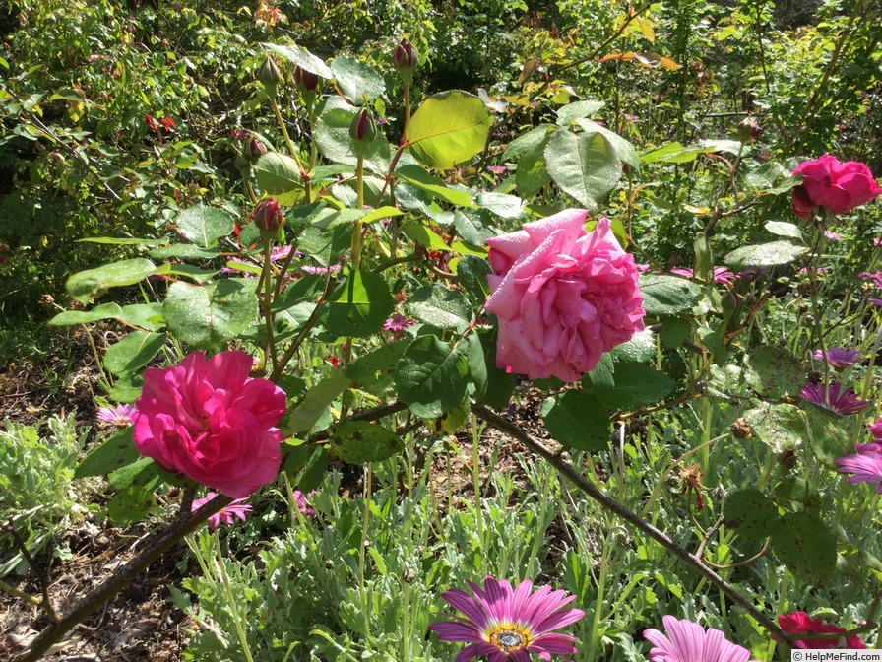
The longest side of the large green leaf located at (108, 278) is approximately 0.053 m.
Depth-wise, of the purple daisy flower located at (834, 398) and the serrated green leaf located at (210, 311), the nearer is the serrated green leaf.
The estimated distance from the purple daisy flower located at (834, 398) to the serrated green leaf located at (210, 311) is 0.574 m.
